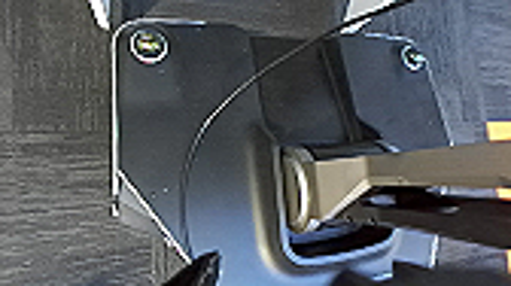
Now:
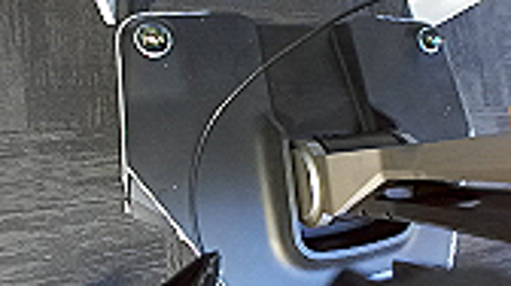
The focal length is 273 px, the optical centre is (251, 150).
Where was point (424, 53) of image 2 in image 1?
[408, 70]
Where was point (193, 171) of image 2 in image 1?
[184, 175]
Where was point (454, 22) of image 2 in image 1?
[435, 42]
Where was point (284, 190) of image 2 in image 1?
[273, 196]
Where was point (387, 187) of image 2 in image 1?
[372, 193]
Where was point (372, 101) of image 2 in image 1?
[359, 113]
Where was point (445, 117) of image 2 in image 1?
[427, 130]
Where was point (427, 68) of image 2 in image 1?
[410, 84]
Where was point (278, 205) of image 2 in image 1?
[266, 211]
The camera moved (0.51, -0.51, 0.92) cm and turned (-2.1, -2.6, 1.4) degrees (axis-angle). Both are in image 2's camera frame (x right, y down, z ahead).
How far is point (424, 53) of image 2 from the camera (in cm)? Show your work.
Same point in image 1: (408, 70)
Lens distortion: small
Without the rotation = (408, 70) rotated by (2.1, 2.6, -1.4) degrees = (425, 52)
Parallax in x = 425 − 424 = 1 px, too small to triangulate
Depth ≈ 56.4 cm
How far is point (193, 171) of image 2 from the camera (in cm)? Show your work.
Same point in image 1: (184, 175)
Lens distortion: small
Without the rotation = (184, 175) rotated by (2.1, 2.6, -1.4) degrees = (198, 166)
Parallax in x = 198 − 193 = 5 px, too small to triangulate
Depth ≈ 39.2 cm
